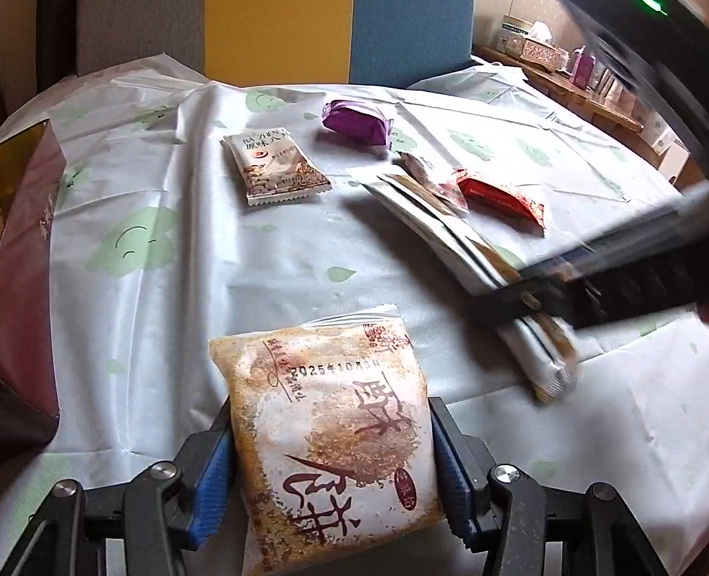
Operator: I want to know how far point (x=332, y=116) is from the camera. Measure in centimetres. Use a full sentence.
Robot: Judging by eye, point (x=332, y=116) is 25.9 centimetres from the camera.
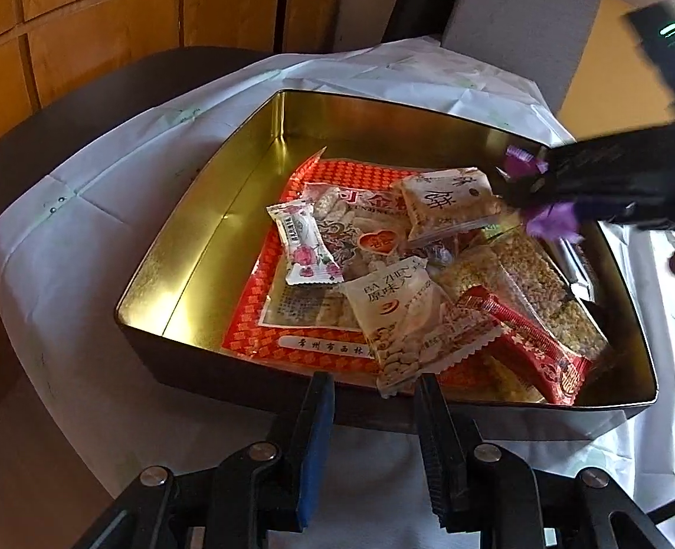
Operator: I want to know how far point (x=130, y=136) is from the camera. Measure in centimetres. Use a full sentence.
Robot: Judging by eye, point (x=130, y=136) is 34.5 centimetres from the camera.
